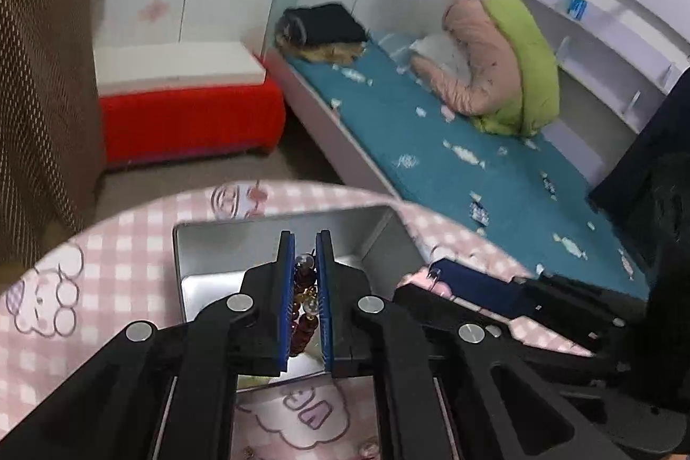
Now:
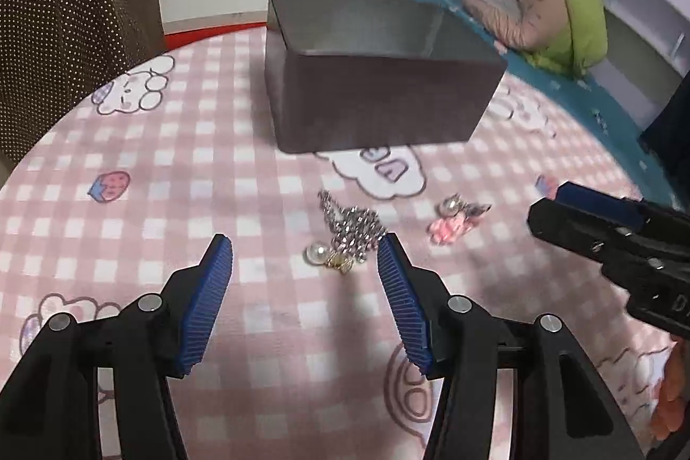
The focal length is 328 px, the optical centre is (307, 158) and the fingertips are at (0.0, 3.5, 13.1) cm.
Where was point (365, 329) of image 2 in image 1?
out of view
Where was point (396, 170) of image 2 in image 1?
[319, 415]
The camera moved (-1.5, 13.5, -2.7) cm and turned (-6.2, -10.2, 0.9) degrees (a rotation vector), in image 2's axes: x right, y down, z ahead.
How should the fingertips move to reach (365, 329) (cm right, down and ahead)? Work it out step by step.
Match in image 1: out of view, so can't triangulate
Depth by eye: about 13.0 cm
Right of the camera: about 2.6 cm
Down from the camera: about 7.6 cm
From the fingertips = (right, down, depth) - fingertips = (2.6, 7.6, 13.0) - (0.0, 3.5, 13.1) = (2.6, 4.1, -0.1) cm
Between the fingers? no
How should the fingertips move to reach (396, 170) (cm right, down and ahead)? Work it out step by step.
Match in image 1: (319, 415)
Lens distortion: too large to triangulate
Depth by eye: about 19.7 cm
Right of the camera: about 5.5 cm
Down from the camera: about 0.8 cm
From the fingertips = (right, down, depth) - fingertips = (5.5, 0.8, 19.7) - (0.0, 3.5, 13.1) = (5.5, -2.7, 6.6) cm
Between the fingers? no
